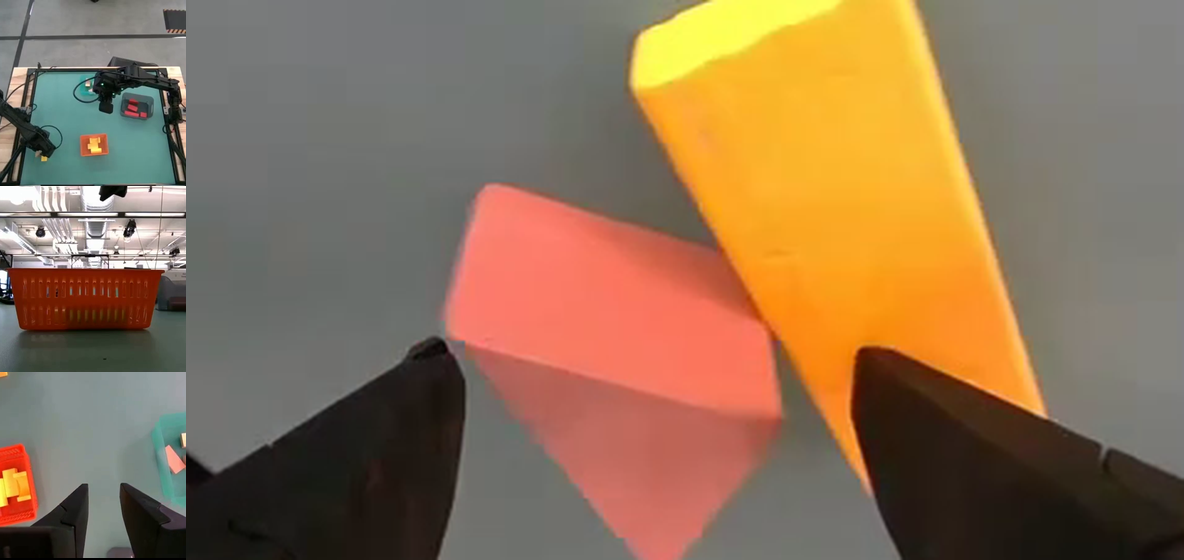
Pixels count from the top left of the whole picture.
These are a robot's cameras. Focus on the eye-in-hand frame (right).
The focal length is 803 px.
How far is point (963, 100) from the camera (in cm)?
10.2
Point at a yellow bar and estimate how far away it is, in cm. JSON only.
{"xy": [843, 180], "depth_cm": 9.2}
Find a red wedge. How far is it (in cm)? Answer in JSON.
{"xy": [622, 369], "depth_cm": 9.8}
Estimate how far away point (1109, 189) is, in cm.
11.0
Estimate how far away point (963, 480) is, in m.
0.080
